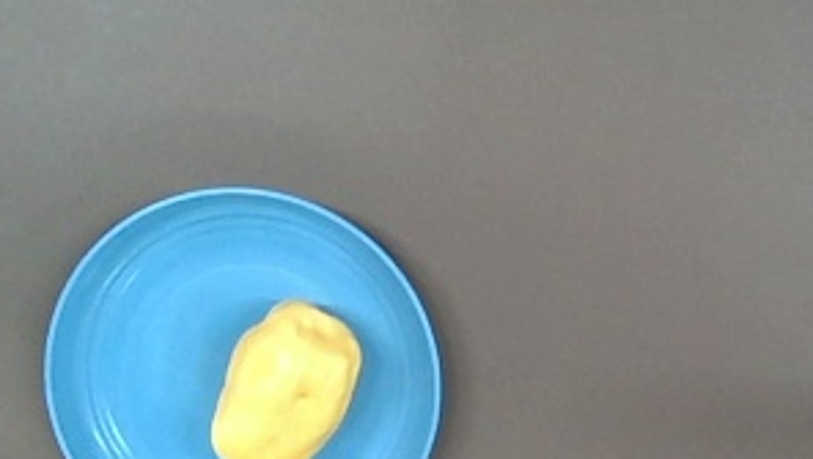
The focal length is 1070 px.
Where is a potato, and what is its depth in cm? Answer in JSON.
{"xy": [287, 391], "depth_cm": 50.3}
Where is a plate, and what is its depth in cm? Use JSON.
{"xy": [138, 413], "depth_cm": 55.4}
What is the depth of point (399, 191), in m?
0.536
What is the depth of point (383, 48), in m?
0.521
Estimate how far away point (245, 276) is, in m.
0.539
